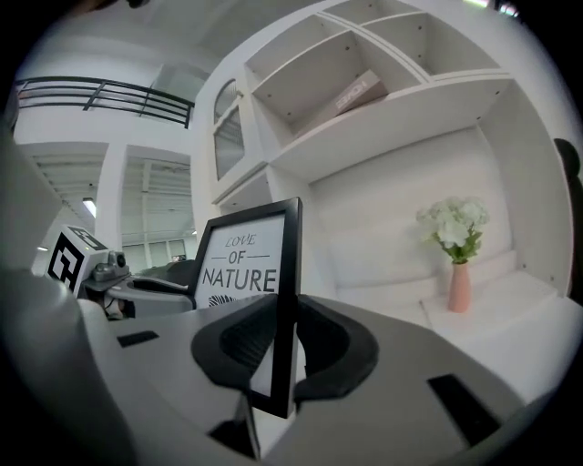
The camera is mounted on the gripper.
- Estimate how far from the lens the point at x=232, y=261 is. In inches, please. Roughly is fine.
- 5in
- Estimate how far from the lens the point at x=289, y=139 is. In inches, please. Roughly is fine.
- 19in
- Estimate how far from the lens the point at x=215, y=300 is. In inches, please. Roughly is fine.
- 5in
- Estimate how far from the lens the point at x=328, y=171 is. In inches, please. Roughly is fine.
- 18in
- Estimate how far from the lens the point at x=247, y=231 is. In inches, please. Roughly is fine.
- 6in
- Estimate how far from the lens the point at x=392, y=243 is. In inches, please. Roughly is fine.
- 15in
